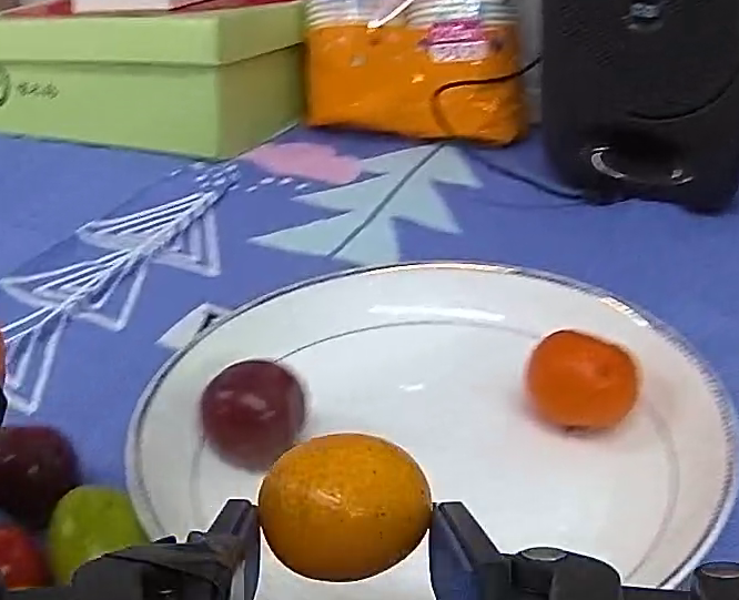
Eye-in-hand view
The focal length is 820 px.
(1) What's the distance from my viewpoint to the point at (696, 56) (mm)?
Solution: 386mm
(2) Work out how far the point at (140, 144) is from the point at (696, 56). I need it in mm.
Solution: 351mm
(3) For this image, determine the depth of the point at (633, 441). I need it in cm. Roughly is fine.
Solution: 28cm
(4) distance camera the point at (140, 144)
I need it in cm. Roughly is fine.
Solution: 53cm
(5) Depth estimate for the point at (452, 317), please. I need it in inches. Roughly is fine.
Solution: 14in
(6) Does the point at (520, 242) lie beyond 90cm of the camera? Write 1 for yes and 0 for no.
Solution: 0
